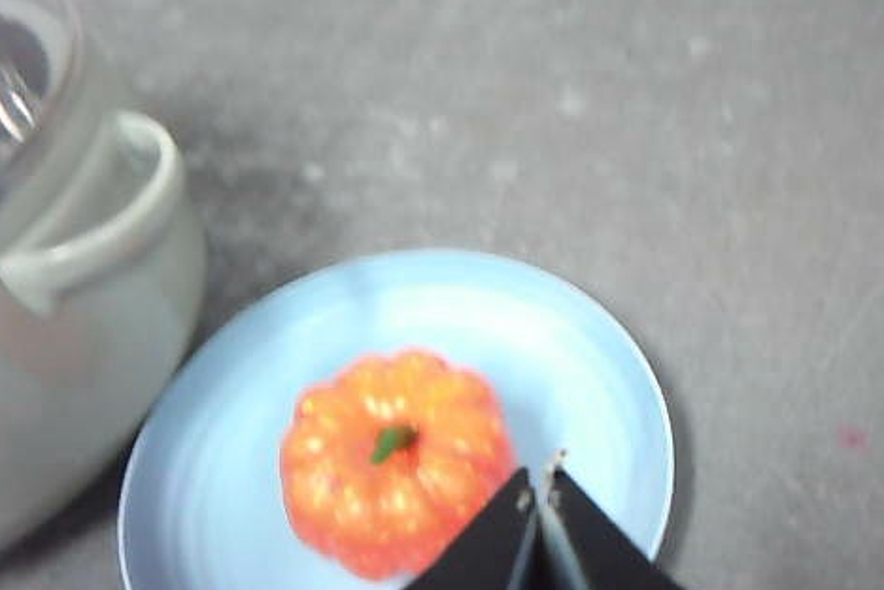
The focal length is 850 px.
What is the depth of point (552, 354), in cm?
36.0
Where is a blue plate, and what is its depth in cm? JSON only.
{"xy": [220, 573], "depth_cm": 31.0}
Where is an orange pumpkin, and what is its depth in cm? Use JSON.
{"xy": [397, 451], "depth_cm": 27.6}
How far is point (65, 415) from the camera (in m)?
0.29
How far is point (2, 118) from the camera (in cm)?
37.3
